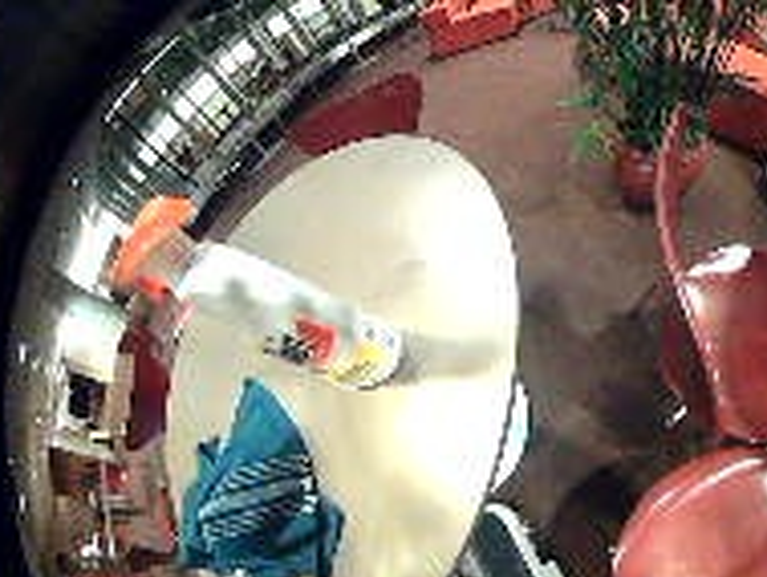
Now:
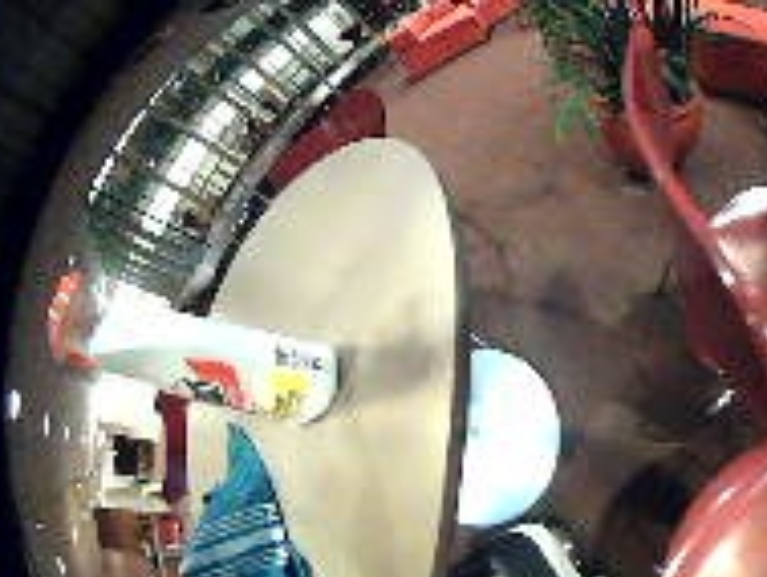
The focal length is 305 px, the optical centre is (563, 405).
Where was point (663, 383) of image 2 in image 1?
[624, 397]
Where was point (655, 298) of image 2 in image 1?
[630, 320]
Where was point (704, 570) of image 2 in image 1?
[648, 553]
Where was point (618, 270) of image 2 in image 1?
[601, 289]
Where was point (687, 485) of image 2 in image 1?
[633, 489]
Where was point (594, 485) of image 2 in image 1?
[553, 478]
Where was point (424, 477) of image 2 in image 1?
[479, 440]
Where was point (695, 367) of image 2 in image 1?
[656, 386]
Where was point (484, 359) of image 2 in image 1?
hidden
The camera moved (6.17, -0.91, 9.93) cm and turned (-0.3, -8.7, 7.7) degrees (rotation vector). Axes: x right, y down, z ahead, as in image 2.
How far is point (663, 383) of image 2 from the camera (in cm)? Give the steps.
Match in image 1: (624, 397)
Lens distortion: small
With the camera's turn undone = (624, 397) rotated by (0.3, 8.7, -7.7) degrees = (672, 383)
Shift in x = 672 - 663 = 9 px, too small to triangulate
Estimated depth ≈ 95.5 cm
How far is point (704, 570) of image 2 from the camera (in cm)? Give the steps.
Match in image 1: (648, 553)
Lens distortion: too large to triangulate
Estimated depth ≈ 47.0 cm
